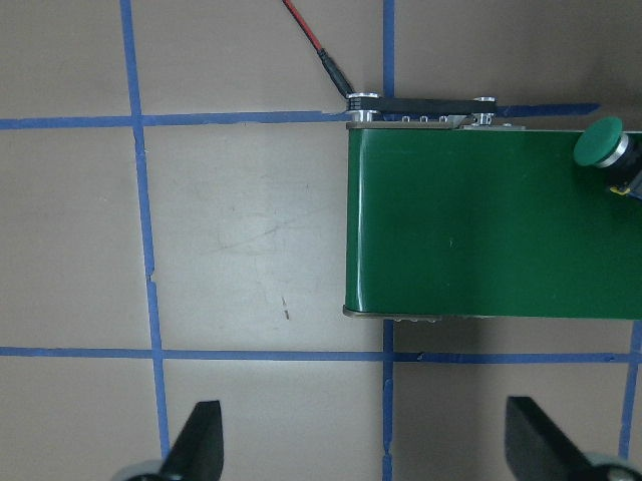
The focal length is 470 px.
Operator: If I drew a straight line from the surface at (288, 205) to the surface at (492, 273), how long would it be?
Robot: Just about 195 mm.
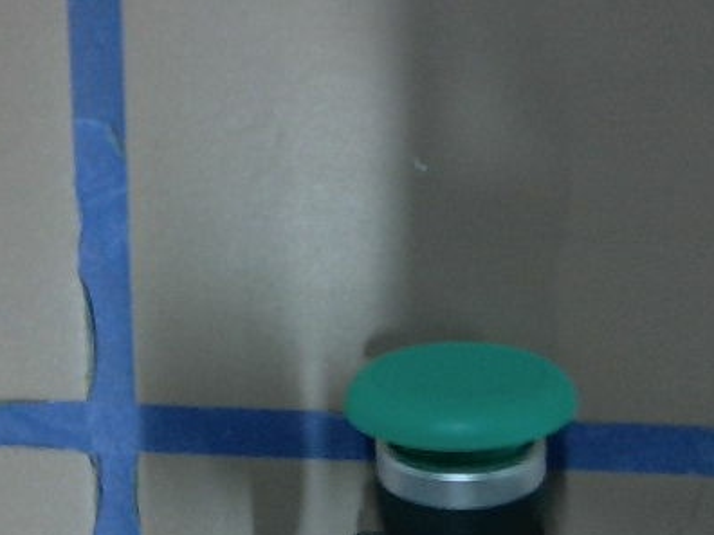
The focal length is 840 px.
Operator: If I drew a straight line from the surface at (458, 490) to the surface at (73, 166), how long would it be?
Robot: Just about 93 mm.
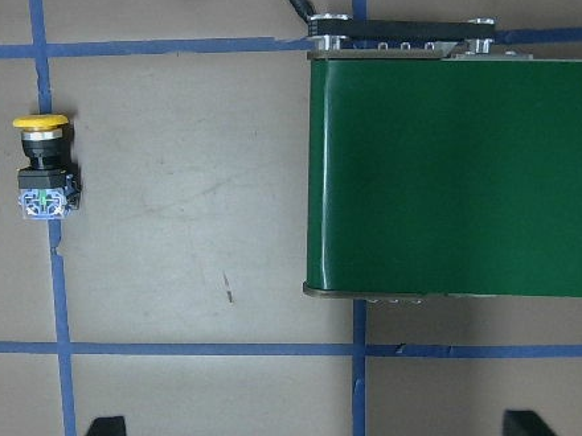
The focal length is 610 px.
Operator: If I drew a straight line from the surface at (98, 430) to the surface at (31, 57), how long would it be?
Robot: Just about 392 mm.
